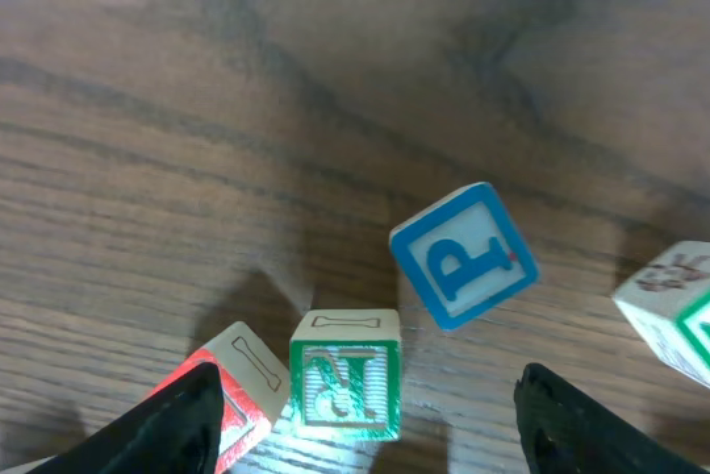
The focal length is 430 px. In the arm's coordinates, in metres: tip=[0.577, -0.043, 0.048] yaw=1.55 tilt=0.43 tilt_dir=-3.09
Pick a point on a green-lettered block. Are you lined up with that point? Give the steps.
Green-lettered block: at (346, 340)
Spot straight below the gripper: (364, 362)
Offset right in the image ≈ -0.004 m
Offset up in the image ≈ 0.006 m
Image right, in the arm's axes = (cos(yaw), sin(yaw)) = (cos(1.55), sin(1.55)) = (0.021, 1.000)
Image up, in the arm's axes = (-sin(yaw), cos(yaw)) = (-1.000, 0.021)
Move = offset right × image right + offset up × image up = -0.004 × (0.021, 1.000) + 0.006 × (-1.000, 0.021) = (-0.006, -0.004) m
Goal = tip + move = (0.577, -0.043) + (-0.006, -0.004) = (0.571, -0.047) m
Distance to move = √((-0.006)² + (-0.004)²) = 0.007 m
Lined up (within 0.02 m)? 0.007 < 0.02, so yes
